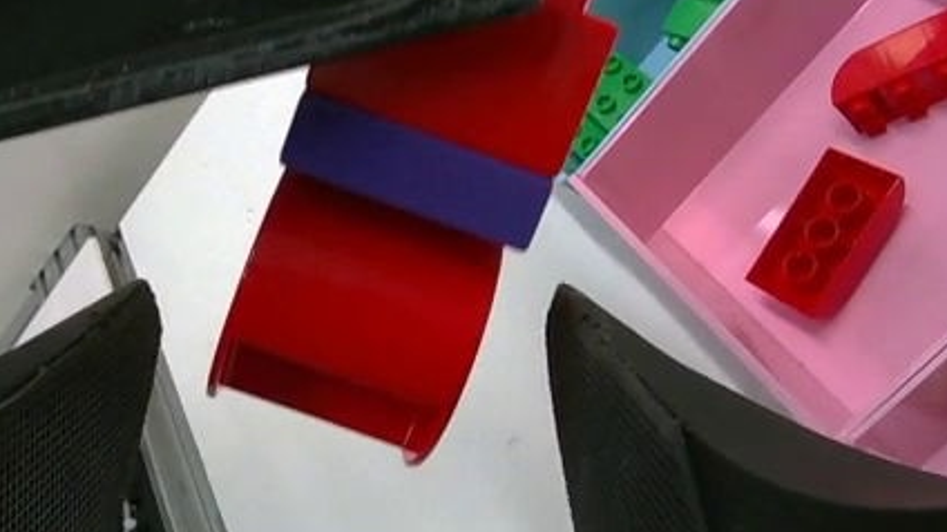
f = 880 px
Which way should a virtual pan shift the view, left or right, so that the red lego brick at <836, 229> drifts toward the edge?

left

To stop the red lego brick at <836, 229> from being pushed sideways into the purple brick at <378, 159>, which side of the red lego brick at <836, 229> should a stopper go on, left or right, as the camera sees it?

left

After exchanging the positions of the purple brick at <378, 159> and the red lego brick at <836, 229>, would the camera see the red lego brick at <836, 229> as the nearer of the two?

yes

